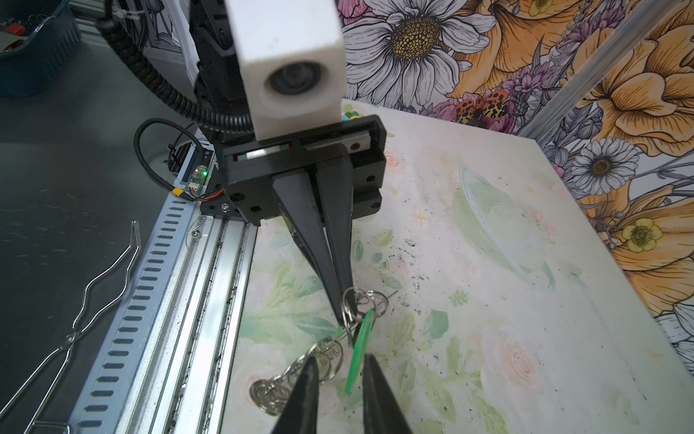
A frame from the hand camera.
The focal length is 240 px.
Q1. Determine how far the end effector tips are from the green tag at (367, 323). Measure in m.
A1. around 0.025 m

